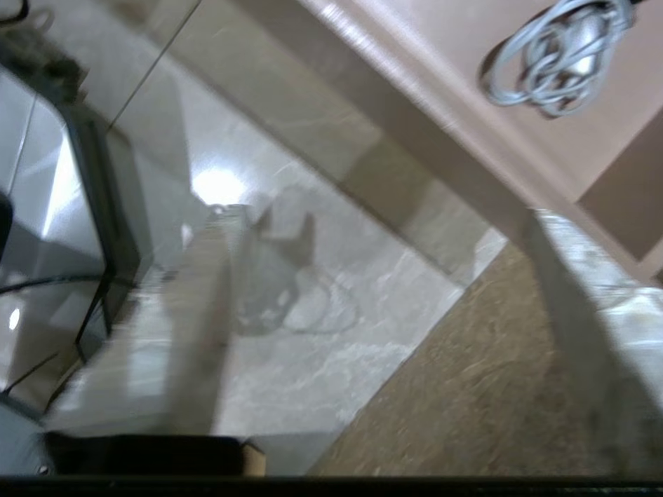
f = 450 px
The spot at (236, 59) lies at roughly 24.0 inches from the camera.
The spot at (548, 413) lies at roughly 18.4 inches from the camera.
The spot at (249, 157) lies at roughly 25.3 inches from the camera.
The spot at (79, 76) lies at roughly 22.8 inches from the camera.
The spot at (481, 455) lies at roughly 20.1 inches from the camera.
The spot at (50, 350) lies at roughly 19.6 inches from the camera.
